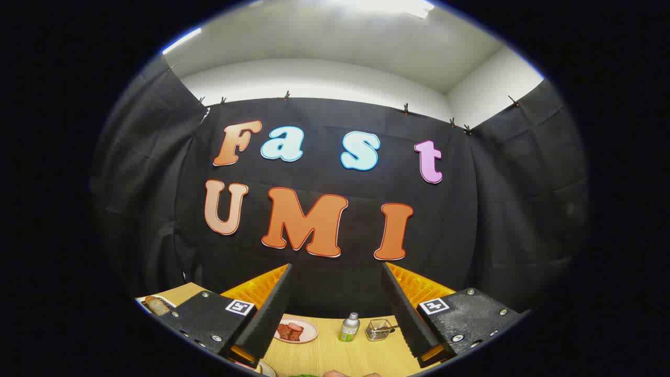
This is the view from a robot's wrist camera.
Q1. How far is point <431, 104> from me, looking through this camera? (Unit: cm) No need to be exact. Answer in JSON.
A1. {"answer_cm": 146}

Q2. Camera distance of point <372, 232>? (Unit: cm) No need to be exact. Answer in JSON.
A2. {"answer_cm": 71}

Q3. What's the z-distance of point <402, 202> from the camera? (Unit: cm) No need to be exact. Answer in JSON.
A3. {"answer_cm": 74}

Q4. Need the farther of point <416, 220> and point <367, 73> from the camera. Answer in JSON.
A4. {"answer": "point <367, 73>"}

